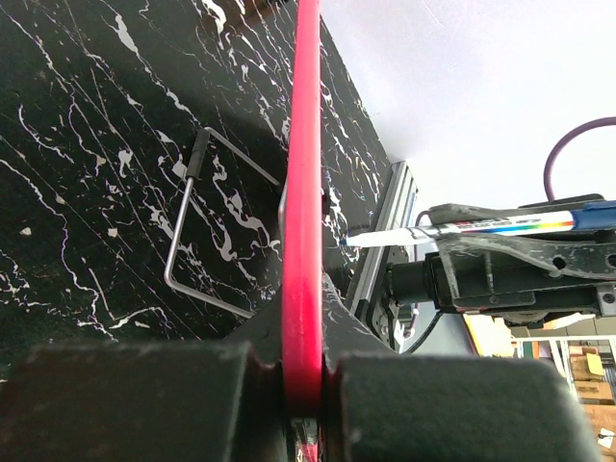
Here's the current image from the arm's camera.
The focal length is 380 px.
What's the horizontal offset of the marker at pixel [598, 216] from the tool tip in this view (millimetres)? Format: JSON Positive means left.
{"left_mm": -159}

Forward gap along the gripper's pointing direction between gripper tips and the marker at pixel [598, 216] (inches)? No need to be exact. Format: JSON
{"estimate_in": 2}

